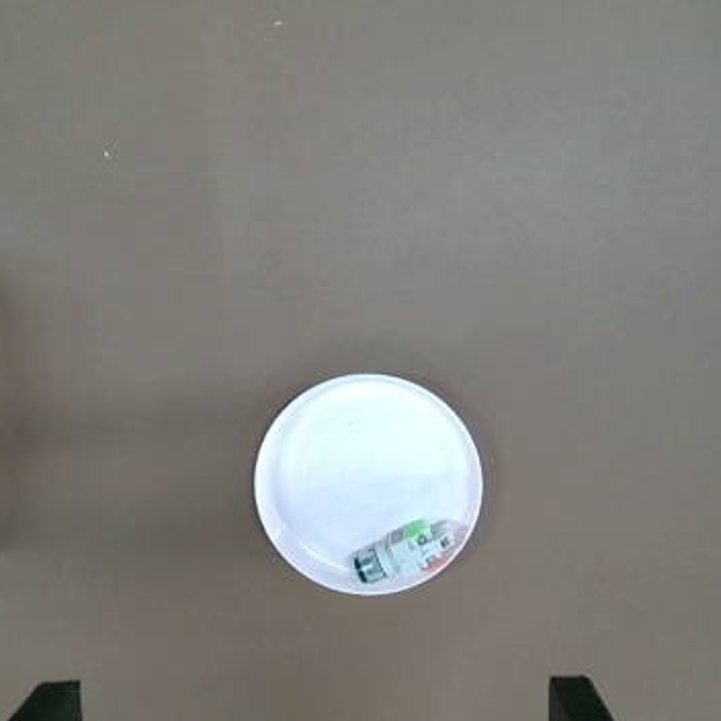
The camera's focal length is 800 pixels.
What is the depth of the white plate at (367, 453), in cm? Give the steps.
True size ≈ 18.4 cm
Edge pixels: (255, 484), (480, 484)
Apparent size = 480 - 255 = 225 px
Distance from the camera = focal length * true size / apparent size = 800 * 18.4 / 225 = 65.4 cm
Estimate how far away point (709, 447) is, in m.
0.645
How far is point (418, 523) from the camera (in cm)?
65.5
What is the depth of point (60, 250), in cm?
63.9
